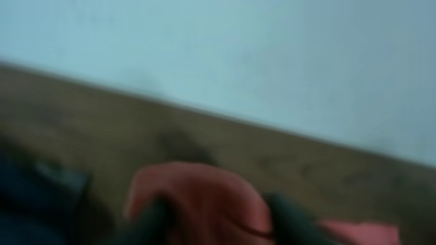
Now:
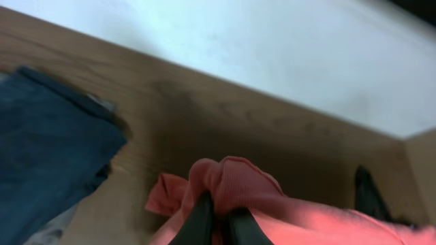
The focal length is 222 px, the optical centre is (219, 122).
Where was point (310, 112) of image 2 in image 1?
[389, 161]
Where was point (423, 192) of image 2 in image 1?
out of view
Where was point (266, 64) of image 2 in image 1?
[324, 95]
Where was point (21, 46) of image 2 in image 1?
out of view
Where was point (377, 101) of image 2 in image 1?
out of view
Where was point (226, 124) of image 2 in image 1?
[275, 193]
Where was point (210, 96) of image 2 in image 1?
[244, 151]
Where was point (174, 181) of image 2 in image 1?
out of view
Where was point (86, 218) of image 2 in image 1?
out of view
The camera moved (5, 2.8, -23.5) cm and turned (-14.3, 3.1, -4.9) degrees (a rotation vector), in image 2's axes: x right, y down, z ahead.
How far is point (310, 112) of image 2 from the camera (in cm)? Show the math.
Same point in image 1: (389, 161)
Lens distortion: small
With the camera's turn undone = (389, 161) rotated by (14.3, -3.1, 4.9) degrees = (366, 118)
Disparity in x = 366 - 310 = 56 px
Pixels from centre = 366 - 219 = 147 px
Depth = (focal length * move right - pixels from centre * move ahead) / disparity = (222 * 5 - 147 * (-23.5)) / 56 = (1110 - (-3454.5)) / 56 = 4564.5 / 56 = 81.5 cm
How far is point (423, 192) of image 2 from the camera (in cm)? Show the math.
Same point in image 1: out of view, so can't triangulate
Depth ~ 87.2 cm
